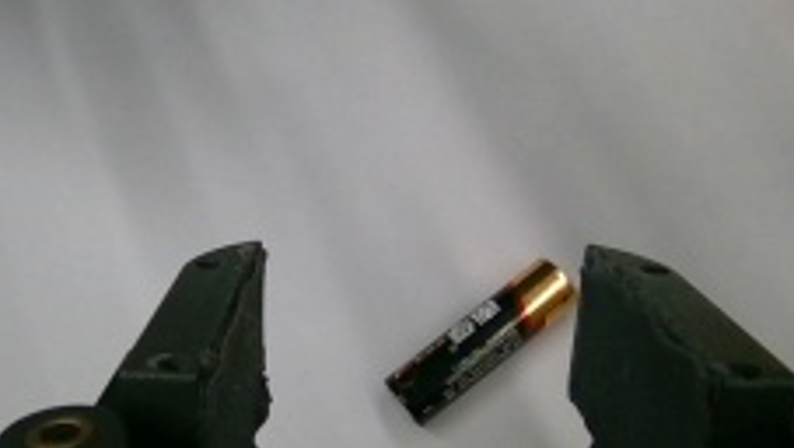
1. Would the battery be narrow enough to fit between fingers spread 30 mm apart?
Yep.
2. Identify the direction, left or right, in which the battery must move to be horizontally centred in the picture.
left
